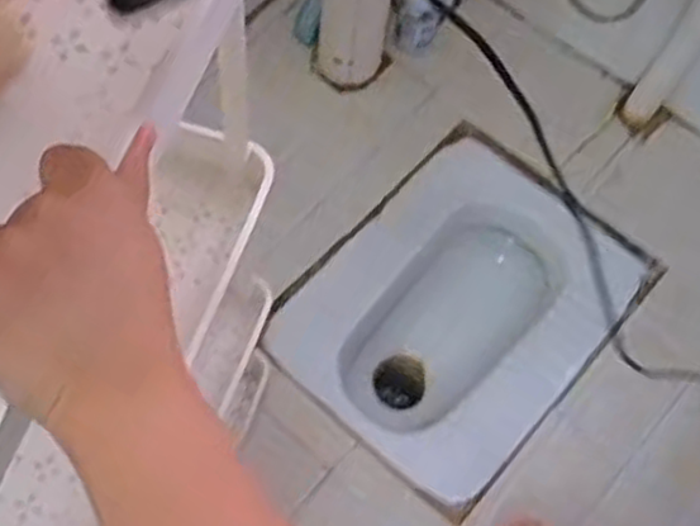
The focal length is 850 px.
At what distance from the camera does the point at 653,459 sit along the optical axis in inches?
50.52

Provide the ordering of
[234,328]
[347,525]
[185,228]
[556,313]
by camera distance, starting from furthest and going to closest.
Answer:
[556,313]
[347,525]
[234,328]
[185,228]

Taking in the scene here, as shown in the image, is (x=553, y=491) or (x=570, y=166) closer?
(x=553, y=491)

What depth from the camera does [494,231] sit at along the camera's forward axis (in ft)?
4.797

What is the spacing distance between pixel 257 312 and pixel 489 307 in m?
0.577

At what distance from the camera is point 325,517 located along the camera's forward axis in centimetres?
117.0

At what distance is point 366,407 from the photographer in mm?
1377

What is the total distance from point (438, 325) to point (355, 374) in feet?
0.537

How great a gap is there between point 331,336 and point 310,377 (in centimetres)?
7.6

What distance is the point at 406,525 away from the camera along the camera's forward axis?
1196mm

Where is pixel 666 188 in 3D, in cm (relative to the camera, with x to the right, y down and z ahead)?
(51.5, -12.3, 144.2)

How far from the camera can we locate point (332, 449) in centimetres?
122.4

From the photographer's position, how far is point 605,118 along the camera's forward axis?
4.772 feet

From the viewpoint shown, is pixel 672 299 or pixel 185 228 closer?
pixel 185 228

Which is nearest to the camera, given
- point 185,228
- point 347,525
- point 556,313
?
point 185,228

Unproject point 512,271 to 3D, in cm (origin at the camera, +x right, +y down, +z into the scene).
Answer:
(26.8, 1.4, 145.1)

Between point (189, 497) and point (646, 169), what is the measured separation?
1.313 meters

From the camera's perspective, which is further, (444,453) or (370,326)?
(370,326)

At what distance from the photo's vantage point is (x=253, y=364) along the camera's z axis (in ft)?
4.026

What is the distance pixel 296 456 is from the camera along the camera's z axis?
47.21 inches

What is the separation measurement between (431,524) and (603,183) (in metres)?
0.631

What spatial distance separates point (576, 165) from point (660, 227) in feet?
0.541

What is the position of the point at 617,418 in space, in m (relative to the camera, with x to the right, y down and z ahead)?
(0.392, 0.230, 1.303)
